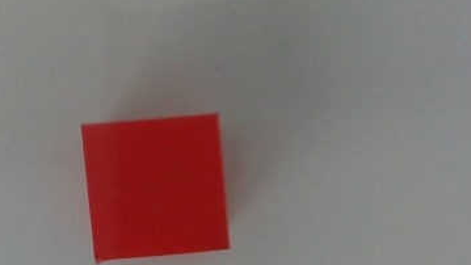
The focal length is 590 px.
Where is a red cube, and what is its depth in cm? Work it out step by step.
Position in the image: (155, 186)
Edge pixels: (149, 120), (163, 255)
Size in the image = √((163 − 149)² + (255 − 120)²) = 136 px
True size ≈ 4.8 cm
Distance from the camera = focal length × true size / size in the image = 590 × 4.8 / 136 = 20.8 cm
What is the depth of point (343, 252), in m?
0.265
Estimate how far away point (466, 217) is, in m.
0.263
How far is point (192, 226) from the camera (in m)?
0.213
